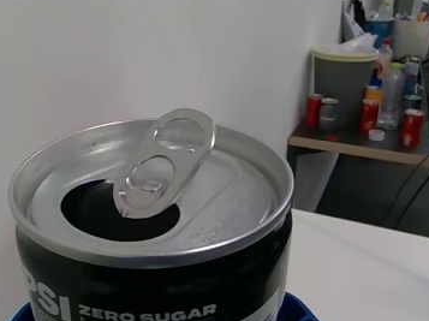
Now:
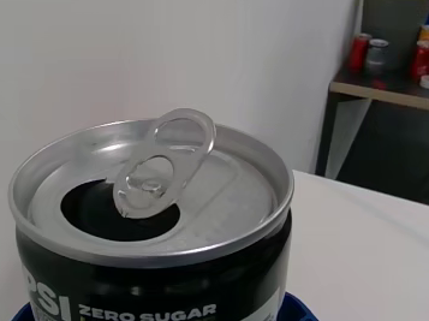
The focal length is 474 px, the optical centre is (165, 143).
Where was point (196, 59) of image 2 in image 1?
[159, 93]
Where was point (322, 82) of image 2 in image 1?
[281, 136]
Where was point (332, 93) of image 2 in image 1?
[291, 146]
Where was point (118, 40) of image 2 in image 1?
[95, 66]
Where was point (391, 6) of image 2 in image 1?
[338, 70]
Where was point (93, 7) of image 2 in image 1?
[76, 38]
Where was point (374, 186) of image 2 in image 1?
hidden
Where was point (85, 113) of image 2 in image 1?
[68, 121]
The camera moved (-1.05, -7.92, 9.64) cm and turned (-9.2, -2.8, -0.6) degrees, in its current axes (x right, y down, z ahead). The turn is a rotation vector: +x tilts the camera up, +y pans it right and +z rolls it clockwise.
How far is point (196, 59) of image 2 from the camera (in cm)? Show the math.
Same point in image 1: (159, 93)
Lens distortion: small
Corrected for the turn = (159, 93) rotated by (9.2, 2.8, 0.6) degrees = (183, 14)
Shift in y = 14 - 59 = -45 px
Pixels from centre = 14 - 143 = -129 px
Depth = (focal length × move down - pixels from centre × move ahead) / shift = (474 × (-7.92) - (-129) × 9.64) / (-45) = (-3754.08 - (-1243.56)) / (-45) = -2510.52 / (-45) = 55.8 cm
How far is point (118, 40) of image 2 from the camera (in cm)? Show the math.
Same point in image 1: (95, 66)
Lens distortion: small
Corrected for the turn = (95, 66) rotated by (9.2, 2.8, 0.6) degrees = (117, -15)
Shift in y = -15 - 40 = -55 px
Pixels from centre = -15 - 143 = -158 px
Depth = (focal length × move down - pixels from centre × move ahead) / shift = (474 × (-7.92) - (-158) × 9.64) / (-55) = (-3754.08 - (-1523.12)) / (-55) = -2230.96 / (-55) = 40.6 cm
